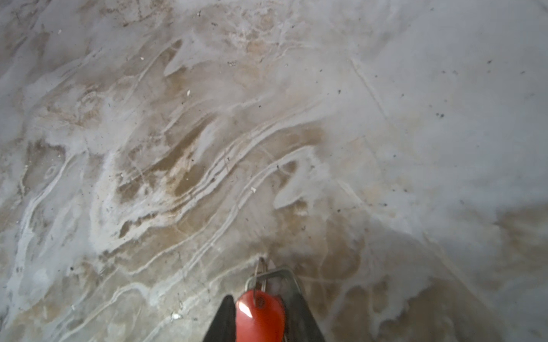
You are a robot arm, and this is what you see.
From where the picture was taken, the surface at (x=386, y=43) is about 5 inches away.
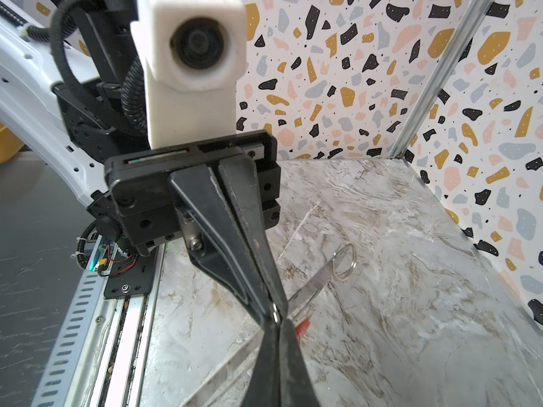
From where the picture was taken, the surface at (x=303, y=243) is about 20 inches away.
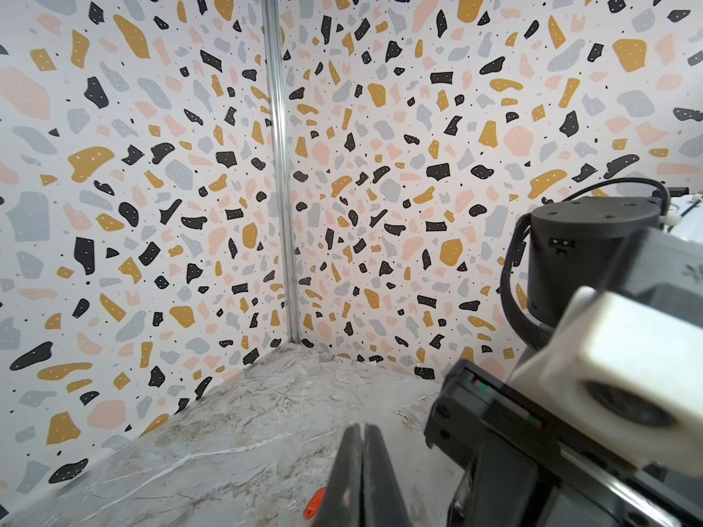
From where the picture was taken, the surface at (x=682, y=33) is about 20 inches away.
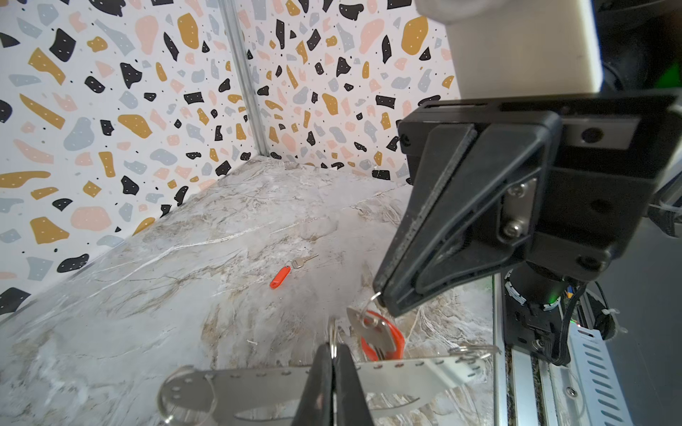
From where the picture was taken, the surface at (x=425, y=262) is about 4 inches away.
